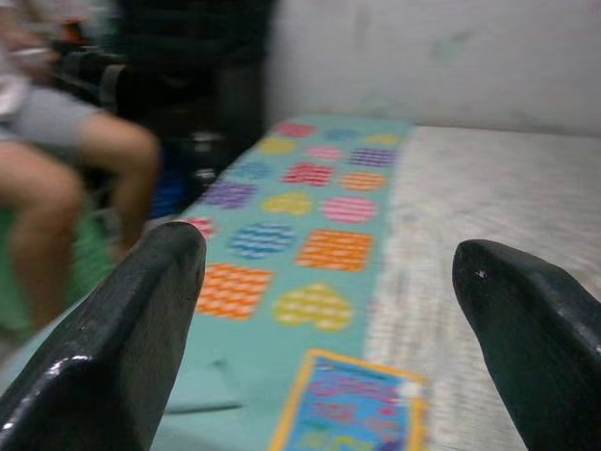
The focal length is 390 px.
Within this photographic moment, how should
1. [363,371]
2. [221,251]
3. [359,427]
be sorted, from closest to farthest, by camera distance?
[359,427], [363,371], [221,251]

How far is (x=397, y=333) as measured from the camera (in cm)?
58.5

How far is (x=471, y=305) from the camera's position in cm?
9.4

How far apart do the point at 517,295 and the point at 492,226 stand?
2.770 ft

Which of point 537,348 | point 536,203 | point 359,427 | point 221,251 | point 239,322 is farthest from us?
point 536,203

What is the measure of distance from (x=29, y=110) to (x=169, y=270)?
110.9 centimetres

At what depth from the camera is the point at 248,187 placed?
1037 mm

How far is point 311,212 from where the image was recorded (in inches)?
35.89

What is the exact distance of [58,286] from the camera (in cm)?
92.2

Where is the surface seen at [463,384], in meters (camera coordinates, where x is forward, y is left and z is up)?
(0.505, -0.213, -0.207)

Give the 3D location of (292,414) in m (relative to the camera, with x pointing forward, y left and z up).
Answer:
(0.465, 0.009, -0.225)

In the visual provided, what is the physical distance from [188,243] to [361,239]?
733mm

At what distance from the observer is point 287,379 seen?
0.512 meters

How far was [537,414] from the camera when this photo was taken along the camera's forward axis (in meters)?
0.069

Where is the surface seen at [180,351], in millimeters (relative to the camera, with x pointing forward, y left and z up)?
(88, 27, -28)

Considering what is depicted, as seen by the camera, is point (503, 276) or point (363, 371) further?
point (363, 371)

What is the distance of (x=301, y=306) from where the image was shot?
2.112ft

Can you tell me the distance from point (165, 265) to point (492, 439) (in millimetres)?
500

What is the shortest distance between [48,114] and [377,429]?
0.994 meters

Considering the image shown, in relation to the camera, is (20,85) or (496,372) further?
(20,85)

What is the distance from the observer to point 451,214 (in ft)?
2.886

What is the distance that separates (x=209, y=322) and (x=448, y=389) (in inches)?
14.21

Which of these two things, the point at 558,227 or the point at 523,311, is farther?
the point at 558,227
